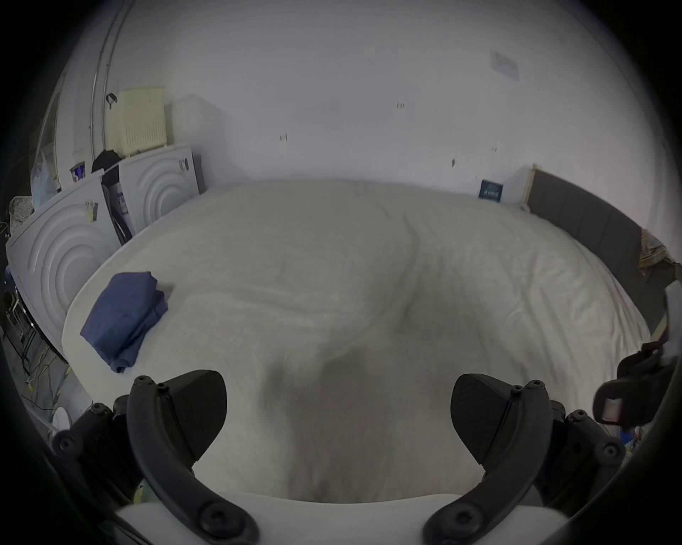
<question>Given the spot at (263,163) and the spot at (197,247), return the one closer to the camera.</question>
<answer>the spot at (197,247)</answer>
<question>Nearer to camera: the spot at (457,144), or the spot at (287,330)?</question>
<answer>the spot at (287,330)</answer>
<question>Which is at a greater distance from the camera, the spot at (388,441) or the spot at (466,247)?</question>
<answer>the spot at (466,247)</answer>
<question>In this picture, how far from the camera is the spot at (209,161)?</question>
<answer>103.2 centimetres</answer>
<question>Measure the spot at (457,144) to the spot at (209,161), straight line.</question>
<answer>154.3 centimetres</answer>
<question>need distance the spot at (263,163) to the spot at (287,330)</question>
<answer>115.7 centimetres</answer>
